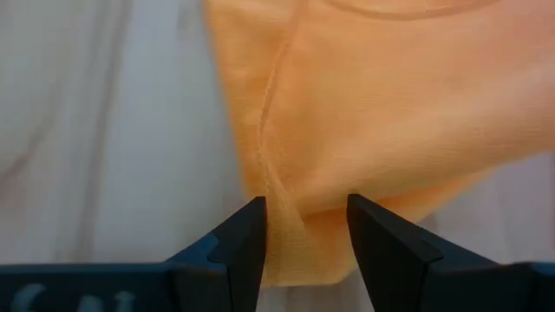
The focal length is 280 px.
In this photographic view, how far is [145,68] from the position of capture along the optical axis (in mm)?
128

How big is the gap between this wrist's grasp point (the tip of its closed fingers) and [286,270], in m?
0.03

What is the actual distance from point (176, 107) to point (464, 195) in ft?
0.49

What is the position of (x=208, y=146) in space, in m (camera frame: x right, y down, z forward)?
(-0.032, -0.006, 0.125)

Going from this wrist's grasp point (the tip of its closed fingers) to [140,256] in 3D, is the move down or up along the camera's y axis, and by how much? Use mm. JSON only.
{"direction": "down", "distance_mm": 19}

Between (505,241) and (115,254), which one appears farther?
(505,241)

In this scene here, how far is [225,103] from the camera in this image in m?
0.13

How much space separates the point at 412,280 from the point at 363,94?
9.2 cm

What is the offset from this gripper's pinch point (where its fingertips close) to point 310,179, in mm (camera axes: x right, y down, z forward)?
(2, -11, 6)

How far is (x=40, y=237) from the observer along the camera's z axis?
10.2 cm

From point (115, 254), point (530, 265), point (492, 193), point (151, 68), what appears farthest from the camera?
point (492, 193)

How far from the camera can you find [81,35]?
0.410 ft

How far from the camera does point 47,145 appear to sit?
4.37 inches

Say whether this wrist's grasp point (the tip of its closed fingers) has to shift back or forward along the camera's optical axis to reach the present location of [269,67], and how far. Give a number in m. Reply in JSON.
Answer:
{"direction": "forward", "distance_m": 0.028}

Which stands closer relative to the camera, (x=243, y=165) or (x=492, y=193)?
(x=243, y=165)

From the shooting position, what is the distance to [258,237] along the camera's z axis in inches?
3.30

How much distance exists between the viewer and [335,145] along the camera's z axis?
0.12m

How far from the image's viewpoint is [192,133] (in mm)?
125

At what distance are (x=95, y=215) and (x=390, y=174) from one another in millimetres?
117

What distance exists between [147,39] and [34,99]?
0.05 m

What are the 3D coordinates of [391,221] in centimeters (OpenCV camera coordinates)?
(3.2, 1.8, 8.0)

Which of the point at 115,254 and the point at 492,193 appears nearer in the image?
the point at 115,254

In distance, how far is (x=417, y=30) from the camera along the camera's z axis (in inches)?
6.03

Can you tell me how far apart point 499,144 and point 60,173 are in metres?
0.18

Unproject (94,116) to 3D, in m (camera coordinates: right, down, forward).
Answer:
(-0.078, -0.018, 0.117)

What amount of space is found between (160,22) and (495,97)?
0.519ft

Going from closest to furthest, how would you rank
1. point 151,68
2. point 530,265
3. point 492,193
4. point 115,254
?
1. point 530,265
2. point 115,254
3. point 151,68
4. point 492,193
